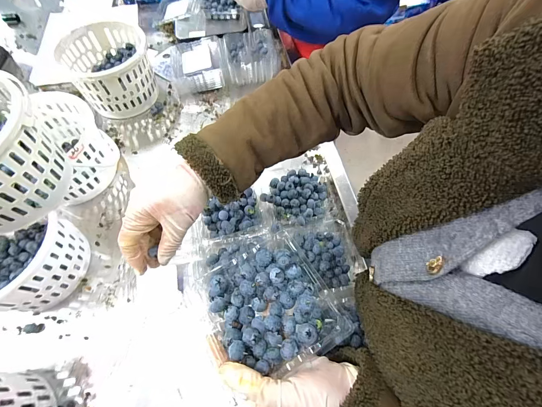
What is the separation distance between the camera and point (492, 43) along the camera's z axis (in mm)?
171

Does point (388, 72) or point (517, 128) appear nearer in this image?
point (517, 128)

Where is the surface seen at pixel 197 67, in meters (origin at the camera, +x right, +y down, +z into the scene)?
(-0.165, -0.305, 0.623)

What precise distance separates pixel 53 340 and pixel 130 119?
43.1 cm

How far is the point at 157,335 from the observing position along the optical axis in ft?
1.373

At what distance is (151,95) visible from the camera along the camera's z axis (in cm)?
61.5

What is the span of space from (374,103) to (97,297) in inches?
18.80

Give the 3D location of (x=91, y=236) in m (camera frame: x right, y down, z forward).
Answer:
(-0.315, 0.057, 0.488)

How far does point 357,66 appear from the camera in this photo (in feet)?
0.930

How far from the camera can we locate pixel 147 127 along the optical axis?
1.958 feet

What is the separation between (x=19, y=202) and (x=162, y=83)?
17.42 inches

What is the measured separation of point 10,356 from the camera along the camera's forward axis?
0.400m

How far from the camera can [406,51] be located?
24.2 centimetres

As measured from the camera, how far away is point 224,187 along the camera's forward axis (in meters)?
0.283

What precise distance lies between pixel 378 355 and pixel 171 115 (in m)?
0.585

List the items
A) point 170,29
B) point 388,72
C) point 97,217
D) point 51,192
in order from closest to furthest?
point 388,72, point 51,192, point 97,217, point 170,29

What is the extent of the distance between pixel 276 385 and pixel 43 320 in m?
0.403

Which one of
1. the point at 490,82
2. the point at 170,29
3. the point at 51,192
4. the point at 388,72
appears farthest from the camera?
the point at 170,29

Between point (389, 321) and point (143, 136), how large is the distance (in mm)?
560

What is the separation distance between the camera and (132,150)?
1.878 feet

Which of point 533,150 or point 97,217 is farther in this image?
point 97,217

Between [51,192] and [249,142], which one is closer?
[249,142]

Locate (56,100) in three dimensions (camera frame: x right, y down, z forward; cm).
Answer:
(-38.0, -18.2, 49.3)
